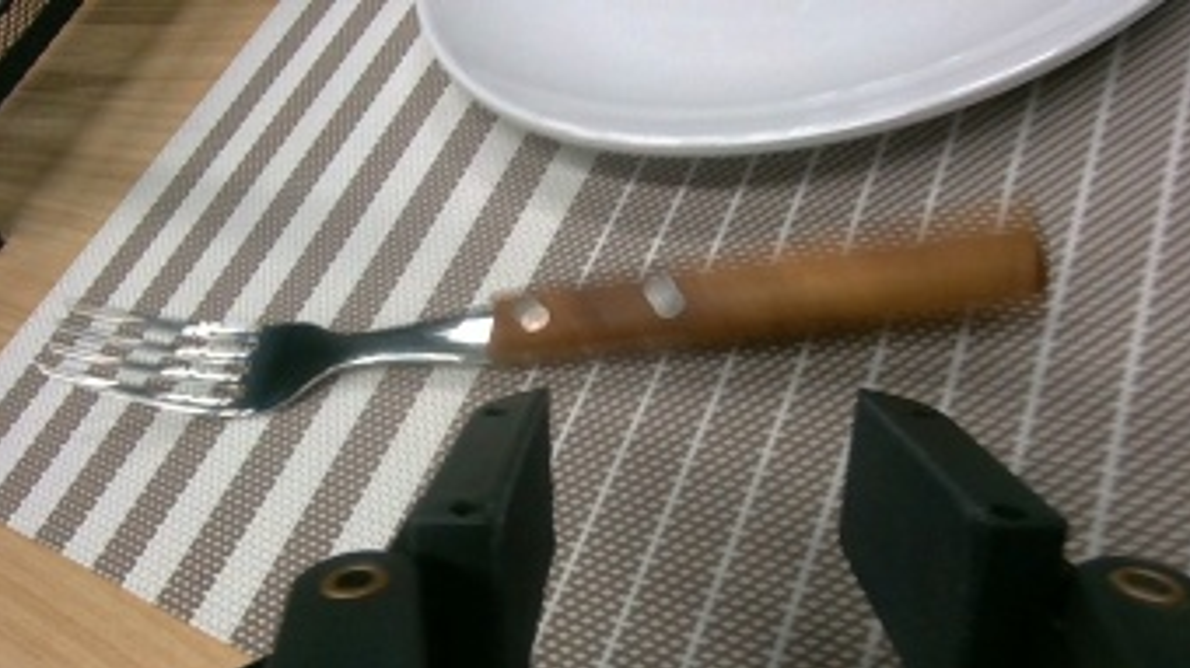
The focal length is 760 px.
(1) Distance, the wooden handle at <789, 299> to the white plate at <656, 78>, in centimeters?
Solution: That's roughly 7.4 centimetres.
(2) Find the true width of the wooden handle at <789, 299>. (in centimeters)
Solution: That'd be about 1.3 centimetres.
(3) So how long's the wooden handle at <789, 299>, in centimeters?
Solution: It comes to about 9.8 centimetres.
